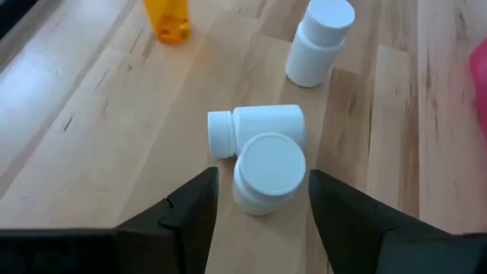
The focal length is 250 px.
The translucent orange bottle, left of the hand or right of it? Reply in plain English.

Left, that's it.

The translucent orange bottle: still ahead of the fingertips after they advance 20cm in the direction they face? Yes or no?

no

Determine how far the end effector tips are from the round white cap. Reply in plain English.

It's 1.8cm.

